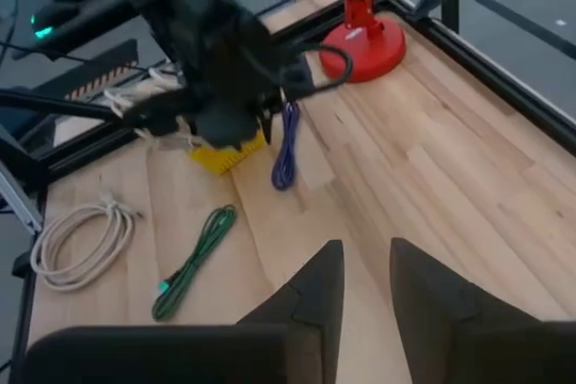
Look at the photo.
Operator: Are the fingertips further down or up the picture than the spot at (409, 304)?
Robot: up
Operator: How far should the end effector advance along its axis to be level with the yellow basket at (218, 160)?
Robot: 39.5 cm
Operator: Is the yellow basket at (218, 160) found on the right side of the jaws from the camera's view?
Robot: no
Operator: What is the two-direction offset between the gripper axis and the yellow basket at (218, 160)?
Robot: 18.3 cm left and 7.6 cm down
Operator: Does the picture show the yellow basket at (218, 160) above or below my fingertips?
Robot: above
